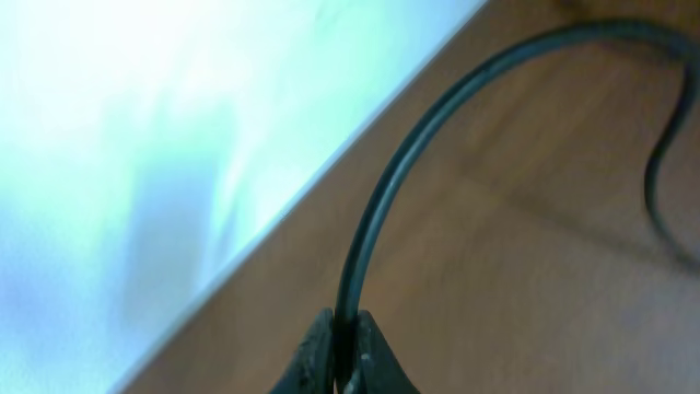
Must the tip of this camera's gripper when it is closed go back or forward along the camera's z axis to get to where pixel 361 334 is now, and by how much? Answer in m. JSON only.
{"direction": "back", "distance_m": 0.019}

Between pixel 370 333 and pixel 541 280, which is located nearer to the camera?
pixel 370 333

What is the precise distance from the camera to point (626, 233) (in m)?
0.267

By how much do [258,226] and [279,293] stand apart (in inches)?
2.90

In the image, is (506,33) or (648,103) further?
(506,33)

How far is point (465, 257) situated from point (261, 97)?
21.2 centimetres

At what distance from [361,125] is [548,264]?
0.214 meters

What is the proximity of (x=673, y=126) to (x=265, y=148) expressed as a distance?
1.066 feet

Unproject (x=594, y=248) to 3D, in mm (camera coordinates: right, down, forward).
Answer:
(191, 41, 272)

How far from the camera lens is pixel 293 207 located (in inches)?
14.99

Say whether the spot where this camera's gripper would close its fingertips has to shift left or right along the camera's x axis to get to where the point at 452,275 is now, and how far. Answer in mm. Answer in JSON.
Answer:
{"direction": "right", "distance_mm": 91}

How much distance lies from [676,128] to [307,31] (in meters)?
0.291

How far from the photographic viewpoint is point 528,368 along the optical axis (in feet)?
0.878

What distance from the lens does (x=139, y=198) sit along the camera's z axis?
0.255 meters

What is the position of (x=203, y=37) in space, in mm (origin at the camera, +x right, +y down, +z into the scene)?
(-84, -93, 208)

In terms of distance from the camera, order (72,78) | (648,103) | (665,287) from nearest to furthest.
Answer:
(72,78), (665,287), (648,103)

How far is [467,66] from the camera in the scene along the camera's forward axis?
34.9 centimetres

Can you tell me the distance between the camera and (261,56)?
24.1 centimetres

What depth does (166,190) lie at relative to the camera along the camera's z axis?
0.267 meters

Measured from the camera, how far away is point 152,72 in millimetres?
203

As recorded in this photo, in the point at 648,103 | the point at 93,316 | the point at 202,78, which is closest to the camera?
the point at 202,78

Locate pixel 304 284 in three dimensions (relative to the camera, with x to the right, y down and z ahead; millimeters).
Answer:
(-42, 88, 354)

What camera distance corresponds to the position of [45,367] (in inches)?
12.17

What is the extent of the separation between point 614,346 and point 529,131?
0.583ft

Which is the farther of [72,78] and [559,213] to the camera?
[559,213]

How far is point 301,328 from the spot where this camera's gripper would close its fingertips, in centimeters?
26.9

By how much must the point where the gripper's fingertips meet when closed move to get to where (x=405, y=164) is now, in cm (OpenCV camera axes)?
(1.5, -4.3, -0.2)
